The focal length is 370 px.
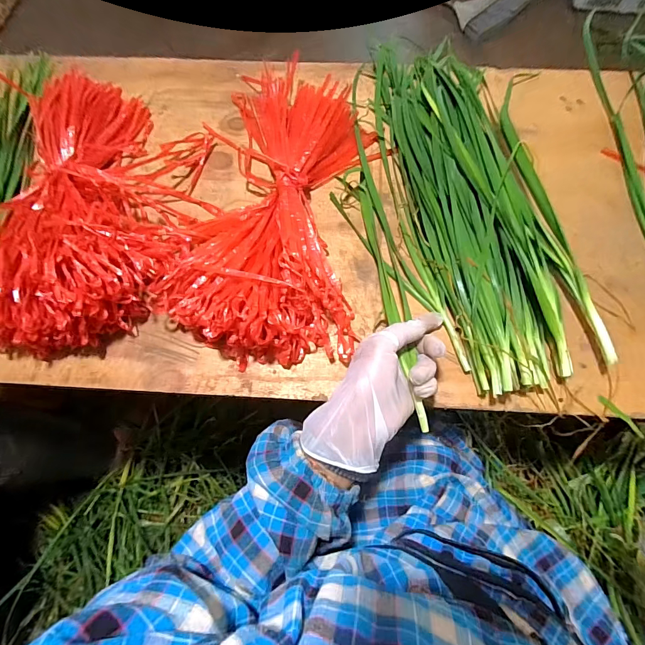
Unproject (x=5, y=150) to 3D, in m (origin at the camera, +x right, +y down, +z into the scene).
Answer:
(-0.390, -0.212, 0.453)

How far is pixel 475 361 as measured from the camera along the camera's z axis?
0.350m

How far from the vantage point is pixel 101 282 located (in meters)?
0.338

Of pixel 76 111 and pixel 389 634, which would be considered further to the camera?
pixel 76 111

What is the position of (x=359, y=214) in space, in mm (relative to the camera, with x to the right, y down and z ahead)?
(42, -124, 423)

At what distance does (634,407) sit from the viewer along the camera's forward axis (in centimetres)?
35.4

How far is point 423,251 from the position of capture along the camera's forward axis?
394 mm

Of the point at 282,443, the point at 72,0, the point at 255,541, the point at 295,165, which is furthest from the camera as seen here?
the point at 72,0

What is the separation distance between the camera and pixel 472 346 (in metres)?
0.351

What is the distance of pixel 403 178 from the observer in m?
0.436

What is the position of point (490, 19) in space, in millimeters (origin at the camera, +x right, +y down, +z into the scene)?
(611, -1104, 1342)

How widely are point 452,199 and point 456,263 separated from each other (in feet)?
0.259

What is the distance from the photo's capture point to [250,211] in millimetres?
395

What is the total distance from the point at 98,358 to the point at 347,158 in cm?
35.9

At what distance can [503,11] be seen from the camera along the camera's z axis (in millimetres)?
1339

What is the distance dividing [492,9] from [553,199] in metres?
1.358

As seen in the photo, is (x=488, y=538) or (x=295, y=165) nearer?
(x=488, y=538)

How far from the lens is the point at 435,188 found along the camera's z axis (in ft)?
1.340

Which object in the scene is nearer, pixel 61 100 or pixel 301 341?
pixel 301 341

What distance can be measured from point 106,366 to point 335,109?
1.258 feet

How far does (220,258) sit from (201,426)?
662 mm

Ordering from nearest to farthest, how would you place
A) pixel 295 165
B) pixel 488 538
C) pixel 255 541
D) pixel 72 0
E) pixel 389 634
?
pixel 389 634, pixel 255 541, pixel 488 538, pixel 295 165, pixel 72 0

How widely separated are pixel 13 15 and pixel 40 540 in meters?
1.890
